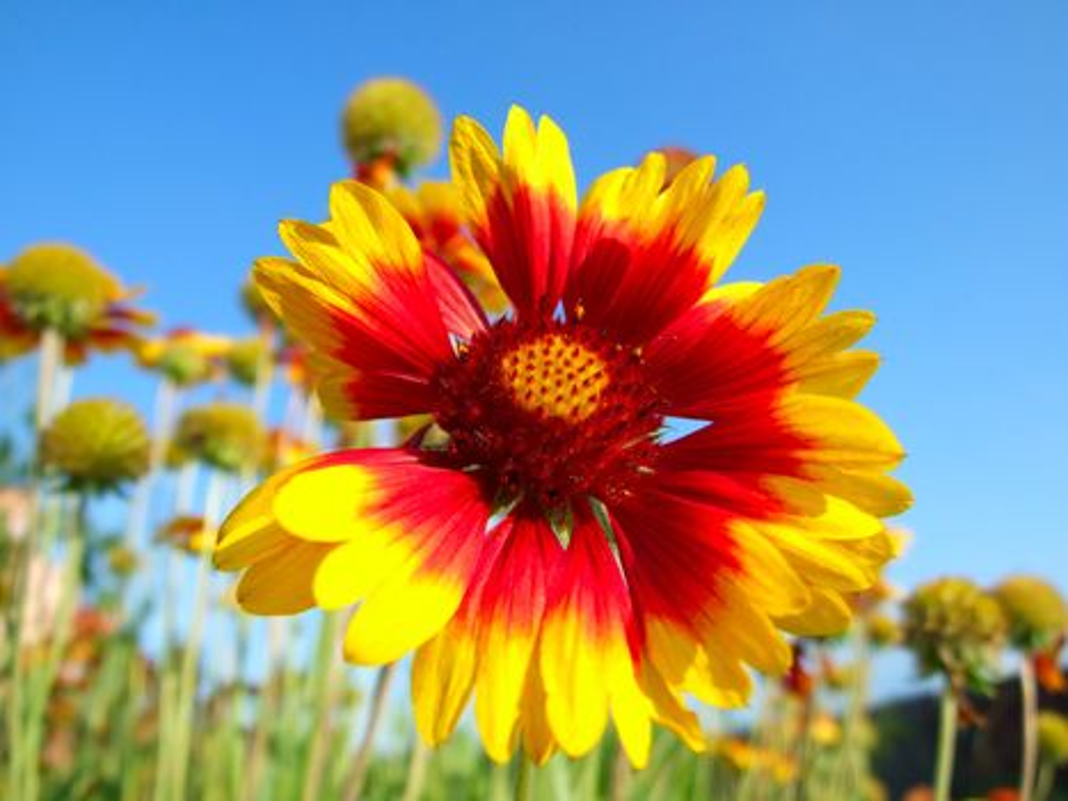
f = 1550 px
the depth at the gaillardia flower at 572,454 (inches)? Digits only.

6.5

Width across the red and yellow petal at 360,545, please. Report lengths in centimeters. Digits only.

2.1

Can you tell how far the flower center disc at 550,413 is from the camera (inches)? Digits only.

6.5

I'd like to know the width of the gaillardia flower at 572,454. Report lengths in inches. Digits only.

2.7

